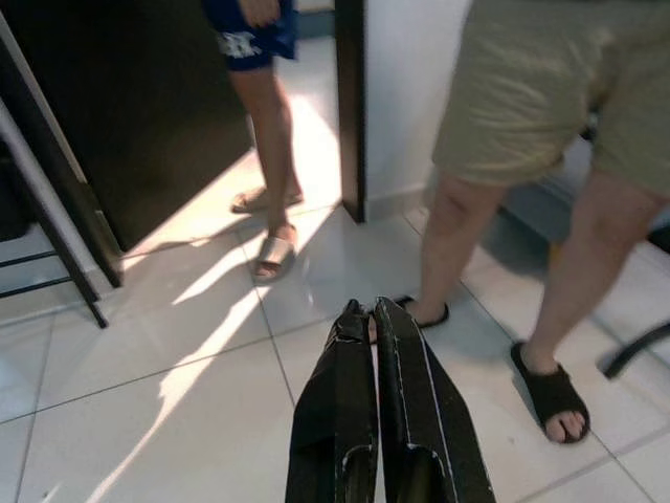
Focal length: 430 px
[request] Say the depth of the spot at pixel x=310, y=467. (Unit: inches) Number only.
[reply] 2.5
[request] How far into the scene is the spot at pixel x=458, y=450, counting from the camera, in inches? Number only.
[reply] 2.6
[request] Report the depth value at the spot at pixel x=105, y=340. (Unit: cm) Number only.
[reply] 102.5
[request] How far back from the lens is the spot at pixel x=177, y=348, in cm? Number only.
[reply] 100.3
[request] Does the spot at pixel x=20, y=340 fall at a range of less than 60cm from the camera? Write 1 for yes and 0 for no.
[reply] 0
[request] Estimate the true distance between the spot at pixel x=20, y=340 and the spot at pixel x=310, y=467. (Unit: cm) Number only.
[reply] 124.7
